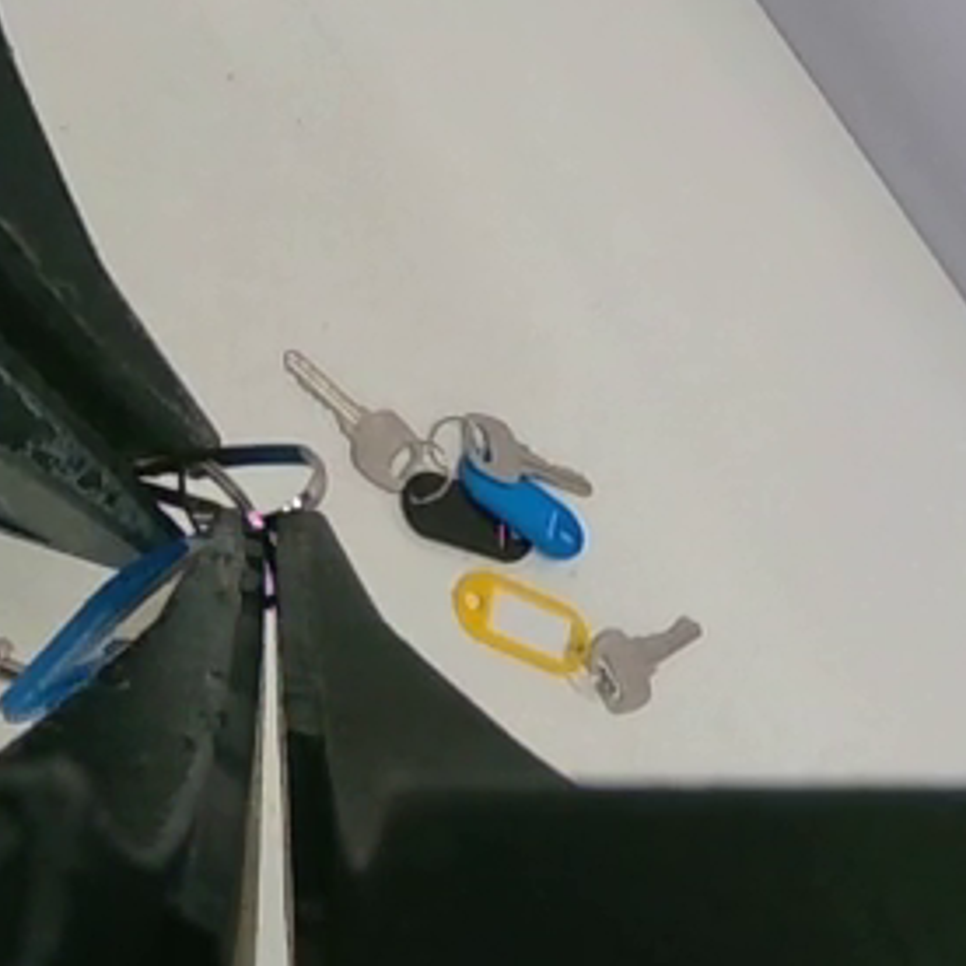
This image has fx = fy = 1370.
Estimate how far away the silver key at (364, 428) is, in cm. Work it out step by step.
Physical span ≈ 5.2 cm
Endpoints: (287, 352), (409, 473)
Span in the image = sqrt((409 - 287)^2 + (473 - 352)^2) = 172 px
Distance from the camera = focal length * physical span / span in the image = 1370 * 5.2 / 172 = 41.4 cm
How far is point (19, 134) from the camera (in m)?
0.122
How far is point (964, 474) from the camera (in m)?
0.562
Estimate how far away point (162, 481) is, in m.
0.159
